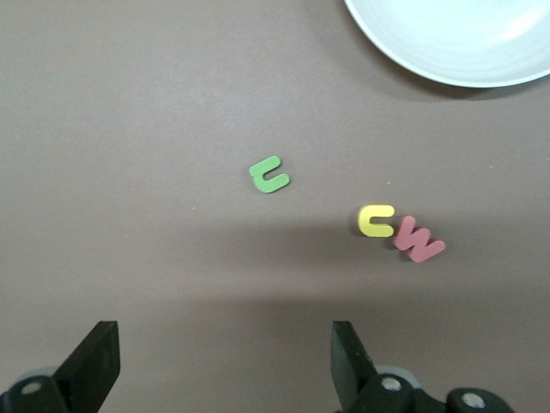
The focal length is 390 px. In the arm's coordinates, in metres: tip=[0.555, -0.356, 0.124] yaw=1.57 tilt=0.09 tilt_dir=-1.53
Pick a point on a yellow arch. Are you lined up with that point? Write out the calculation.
Yellow arch: pixel (366, 221)
Spot straight below the gripper: (251, 250)
Gap right in the image ~ 0.084 m
Gap up in the image ~ 0.023 m
Image right, in the arm's axes = (cos(yaw), sin(yaw)) = (cos(1.57), sin(1.57)) = (0.001, 1.000)
Image up, in the arm's axes = (-sin(yaw), cos(yaw)) = (-1.000, 0.001)
Move = gap right * image right + gap up * image up = 0.084 * (0.001, 1.000) + 0.023 * (-1.000, 0.001) = (-0.023, 0.084) m
New position = tip + move = (0.555, -0.356) + (-0.023, 0.084) = (0.532, -0.272) m
Length of the move = sqrt((-0.023)**2 + 0.084**2) = 0.087 m
Lined up (within 0.02 m)? 0.087 >= 0.02, so no
